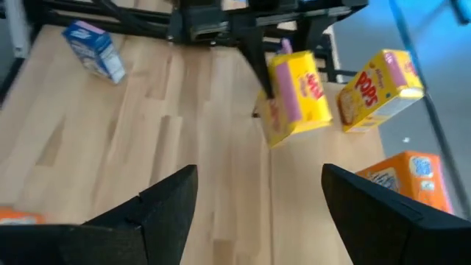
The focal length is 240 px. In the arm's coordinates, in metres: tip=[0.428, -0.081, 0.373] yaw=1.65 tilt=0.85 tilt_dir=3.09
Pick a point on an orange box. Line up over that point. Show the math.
Orange box: at (408, 173)
Going straight down, the gripper lands at: (216, 234)
Gap right in the picture: about 0.184 m
Gap up in the picture: about 0.044 m
Picture right, in the arm's axes = (cos(yaw), sin(yaw)) = (cos(1.65), sin(1.65)) = (-0.079, 0.997)
Picture up, in the arm's axes = (-sin(yaw), cos(yaw)) = (-0.997, -0.079)
Move = gap right * picture right + gap up * picture up = 0.184 * (-0.079, 0.997) + 0.044 * (-0.997, -0.079) = (-0.058, 0.180) m
Target = tip + move = (0.428, -0.081) + (-0.058, 0.180) = (0.370, 0.099) m
Distance to move = sqrt((-0.058)^2 + 0.180^2) = 0.189 m
Lined up before moving (within 0.02 m)? 0.189 >= 0.02, so no
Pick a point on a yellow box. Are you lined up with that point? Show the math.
Yellow box: at (385, 87)
Going straight down, the gripper lands at: (216, 234)
Gap right in the picture: about 0.201 m
Gap up in the picture: about 0.164 m
Picture right, in the arm's axes = (cos(yaw), sin(yaw)) = (cos(1.65), sin(1.65)) = (-0.079, 0.997)
Picture up, in the arm's axes = (-sin(yaw), cos(yaw)) = (-0.997, -0.079)
Move = gap right * picture right + gap up * picture up = 0.201 * (-0.079, 0.997) + 0.164 * (-0.997, -0.079) = (-0.179, 0.187) m
Target = tip + move = (0.428, -0.081) + (-0.179, 0.187) = (0.249, 0.106) m
Distance to move = sqrt((-0.179)^2 + 0.187^2) = 0.259 m
Lined up (within 0.02 m)? 0.259 >= 0.02, so no
